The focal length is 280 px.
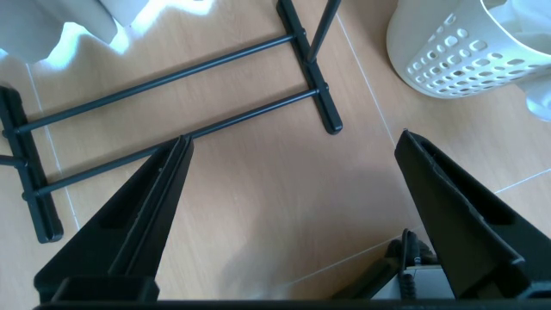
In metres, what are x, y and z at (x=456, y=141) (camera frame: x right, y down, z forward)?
(0.506, -0.039, 0.775)

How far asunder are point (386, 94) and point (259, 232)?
50.8 centimetres

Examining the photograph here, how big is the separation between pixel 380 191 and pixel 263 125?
14.00 inches

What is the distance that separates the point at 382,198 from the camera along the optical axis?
0.742 meters

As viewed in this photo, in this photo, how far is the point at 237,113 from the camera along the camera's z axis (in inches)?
29.34

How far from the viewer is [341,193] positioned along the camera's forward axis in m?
0.737

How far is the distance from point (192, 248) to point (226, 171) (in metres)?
0.207

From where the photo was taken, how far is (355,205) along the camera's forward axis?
0.735 m

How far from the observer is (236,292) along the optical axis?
2.249ft

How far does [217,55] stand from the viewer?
0.762 meters

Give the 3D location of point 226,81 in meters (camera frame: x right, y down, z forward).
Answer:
(-0.125, -0.199, 0.754)

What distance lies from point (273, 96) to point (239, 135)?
0.140 metres

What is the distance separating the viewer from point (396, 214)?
739 mm

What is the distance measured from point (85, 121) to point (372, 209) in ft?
2.541

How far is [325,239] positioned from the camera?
0.719 metres

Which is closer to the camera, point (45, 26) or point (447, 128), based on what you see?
point (45, 26)

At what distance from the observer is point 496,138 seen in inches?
30.81

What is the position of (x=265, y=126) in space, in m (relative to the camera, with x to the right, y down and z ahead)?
(-0.022, -0.078, 0.746)

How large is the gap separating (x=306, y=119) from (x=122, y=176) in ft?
1.618
